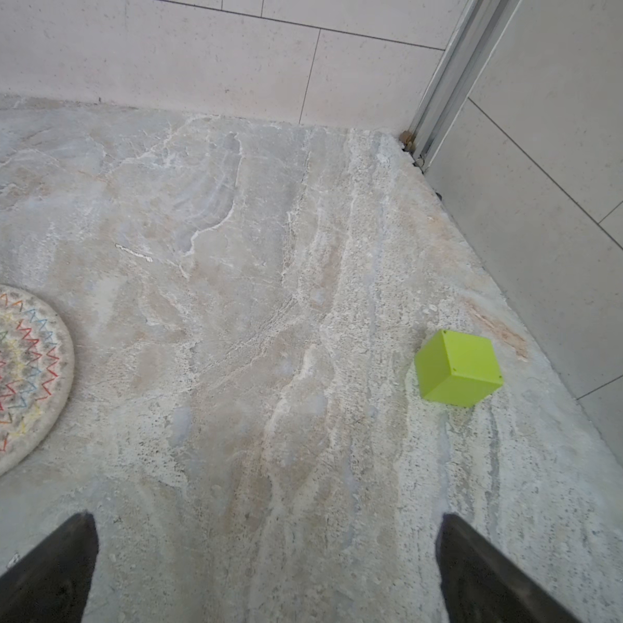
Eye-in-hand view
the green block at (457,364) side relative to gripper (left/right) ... Right.
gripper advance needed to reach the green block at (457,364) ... 10.0 cm.
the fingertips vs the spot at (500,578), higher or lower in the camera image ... Higher.
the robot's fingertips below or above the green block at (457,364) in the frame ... Below.
